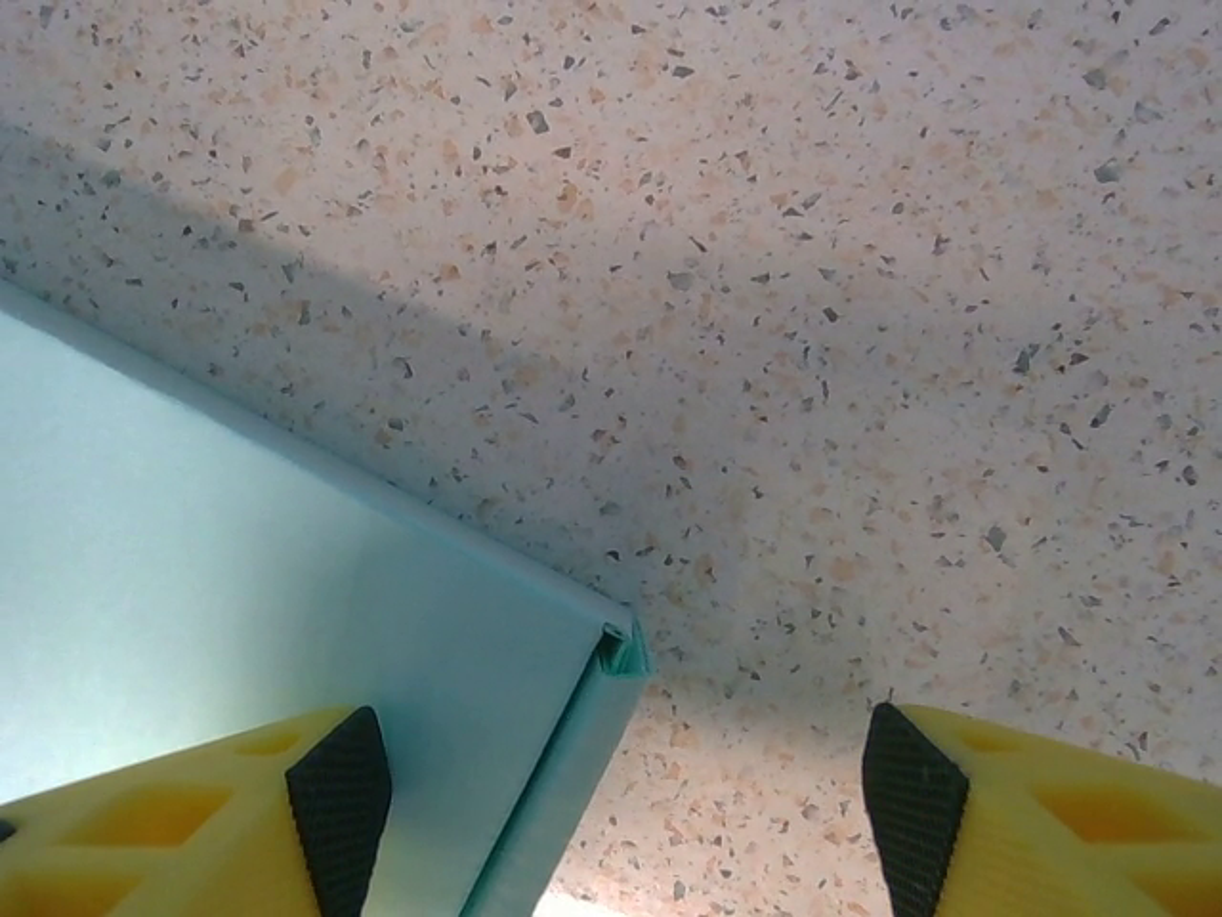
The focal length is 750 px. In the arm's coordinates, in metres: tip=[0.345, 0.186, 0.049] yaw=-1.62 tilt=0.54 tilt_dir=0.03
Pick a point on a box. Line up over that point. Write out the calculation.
Box: pixel (287, 612)
Spot straight below the gripper: (625, 739)
Offset right in the image: about -0.043 m
Offset up in the image: about 0.016 m
Image right, in the arm's axes = (cos(yaw), sin(yaw)) = (cos(-1.62), sin(-1.62)) = (-0.049, -0.999)
Image up, in the arm's axes = (-sin(yaw), cos(yaw)) = (0.999, -0.049)
Move = offset right * image right + offset up * image up = -0.043 * (-0.049, -0.999) + 0.016 * (0.999, -0.049) = (0.018, 0.042) m
Target = tip + move = (0.345, 0.186) + (0.018, 0.042) = (0.363, 0.228) m
Distance to move = sqrt(0.018^2 + 0.042^2) = 0.046 m
Lined up to begin with (within 0.02 m)? 0.046 >= 0.02, so no
